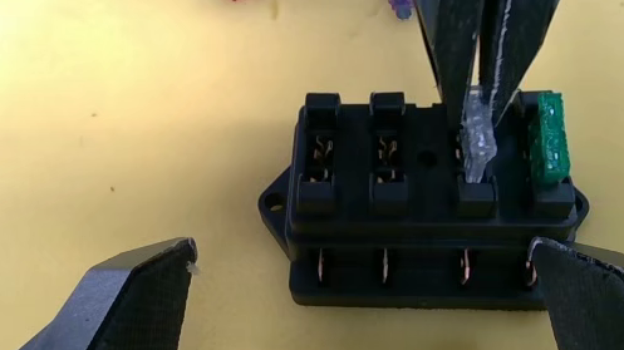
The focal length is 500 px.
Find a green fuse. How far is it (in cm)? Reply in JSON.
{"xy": [549, 156], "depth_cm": 9.7}
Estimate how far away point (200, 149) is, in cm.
14.9
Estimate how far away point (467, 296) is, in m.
0.113
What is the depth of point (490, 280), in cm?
11.4
